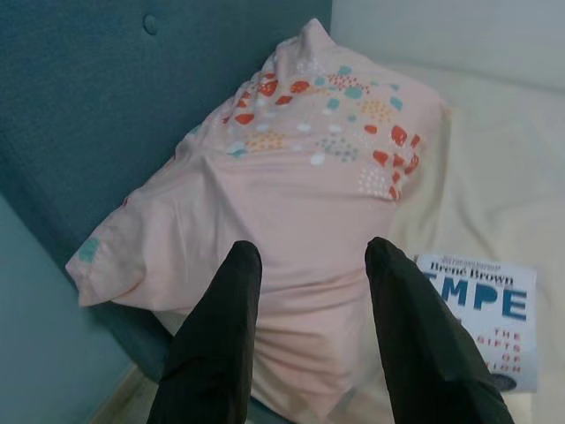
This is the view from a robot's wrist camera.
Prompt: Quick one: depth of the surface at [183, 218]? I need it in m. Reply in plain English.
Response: The surface at [183, 218] has a depth from the camera of 0.419 m.

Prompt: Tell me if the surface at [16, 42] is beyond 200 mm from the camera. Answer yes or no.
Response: yes

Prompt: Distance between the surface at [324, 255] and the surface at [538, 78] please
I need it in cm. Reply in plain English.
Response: The surface at [324, 255] and the surface at [538, 78] are 82.0 cm apart.

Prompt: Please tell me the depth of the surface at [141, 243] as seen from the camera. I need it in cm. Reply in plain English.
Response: The surface at [141, 243] has a depth from the camera of 41.5 cm.

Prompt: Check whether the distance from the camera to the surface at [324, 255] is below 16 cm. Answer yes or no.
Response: no

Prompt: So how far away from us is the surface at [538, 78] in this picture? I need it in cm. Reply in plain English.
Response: From the viewpoint of this photo, the surface at [538, 78] is 86.2 cm away.

